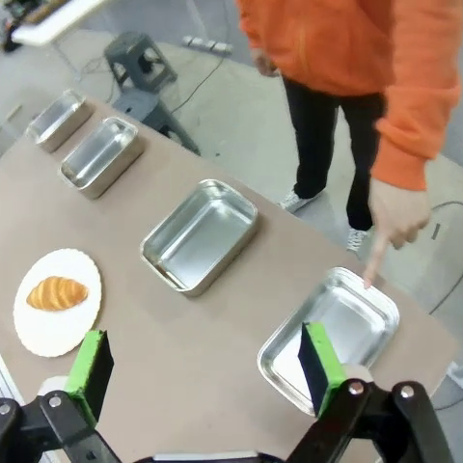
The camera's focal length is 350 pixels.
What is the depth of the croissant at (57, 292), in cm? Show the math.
Real size ≈ 6.5 cm
Edges: (57, 276), (57, 311)
Size in the image = 311 − 276 = 35 px
Depth = focal length × real size ÷ size in the image = 350 × 6.5 ÷ 35 = 65.0 cm
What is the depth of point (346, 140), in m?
1.579
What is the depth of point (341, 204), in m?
1.440
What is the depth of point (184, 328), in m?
0.542
